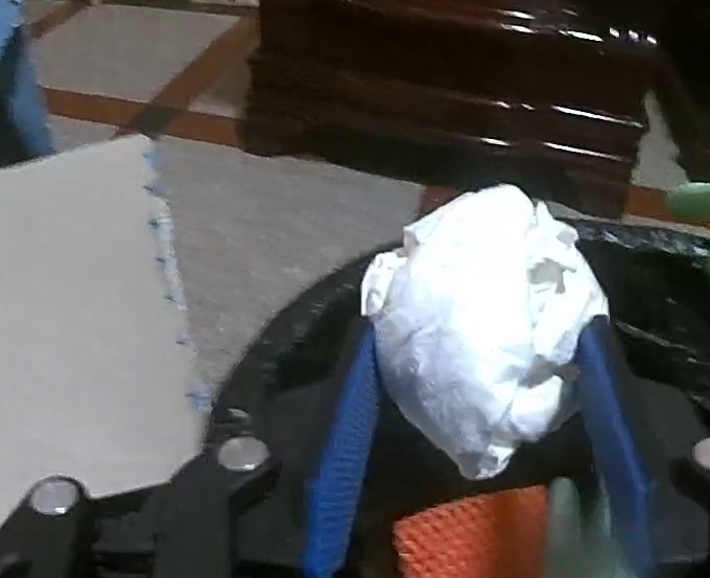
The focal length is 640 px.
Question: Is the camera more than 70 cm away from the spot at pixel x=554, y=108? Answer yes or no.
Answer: yes

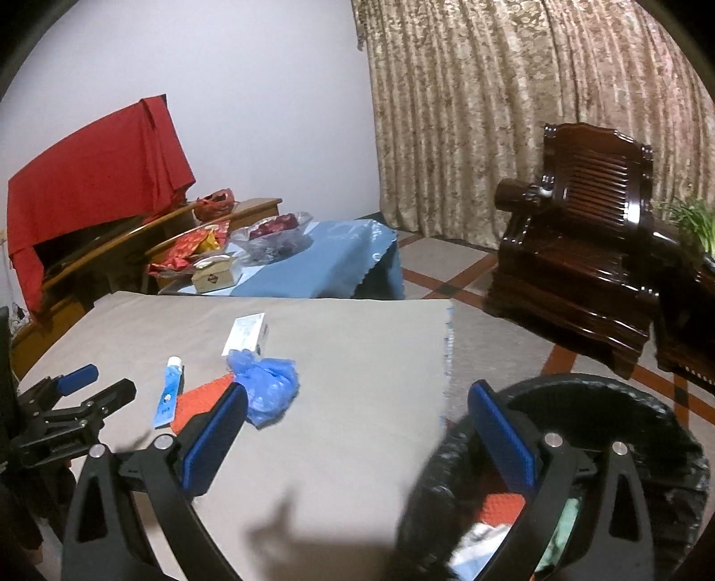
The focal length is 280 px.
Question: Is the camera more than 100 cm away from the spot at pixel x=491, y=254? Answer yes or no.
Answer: yes

